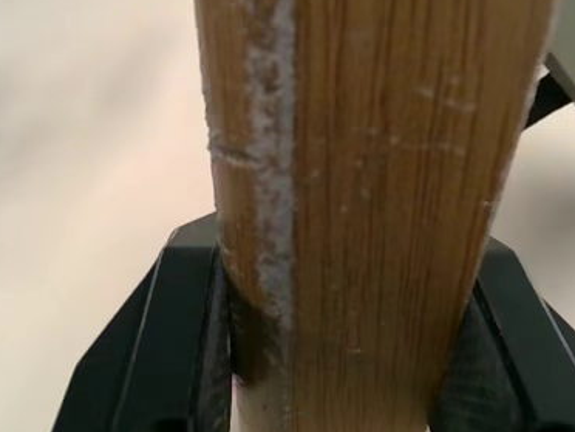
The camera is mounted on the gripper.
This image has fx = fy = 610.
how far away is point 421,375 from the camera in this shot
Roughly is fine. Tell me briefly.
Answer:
Roughly 3 inches from the viewpoint.
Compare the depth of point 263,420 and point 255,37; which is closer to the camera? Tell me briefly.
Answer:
Point 255,37 is closer to the camera.
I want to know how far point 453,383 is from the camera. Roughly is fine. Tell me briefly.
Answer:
3 inches from the camera.
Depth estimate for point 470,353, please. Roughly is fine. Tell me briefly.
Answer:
About 3 inches.
